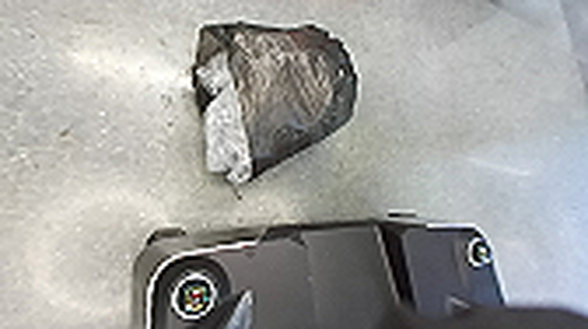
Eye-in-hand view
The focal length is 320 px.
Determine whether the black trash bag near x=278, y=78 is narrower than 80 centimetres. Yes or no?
yes
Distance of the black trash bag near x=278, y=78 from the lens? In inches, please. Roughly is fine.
approx. 23 inches
